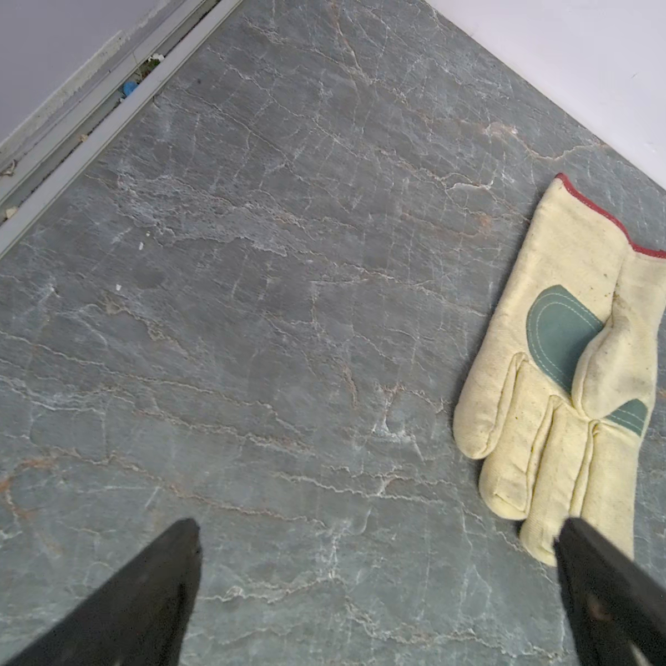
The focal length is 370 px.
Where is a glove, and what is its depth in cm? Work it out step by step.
Location: (557, 398)
Edges: (531, 552), (592, 204)
Apparent size = sqrt((592 - 531)^2 + (552 - 204)^2) = 353 px
Physical size ≈ 24.7 cm
Distance = focal length * physical size / apparent size = 370 * 24.7 / 353 = 25.9 cm
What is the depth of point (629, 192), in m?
0.344
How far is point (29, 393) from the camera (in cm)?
17.1
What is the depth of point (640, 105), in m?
0.341
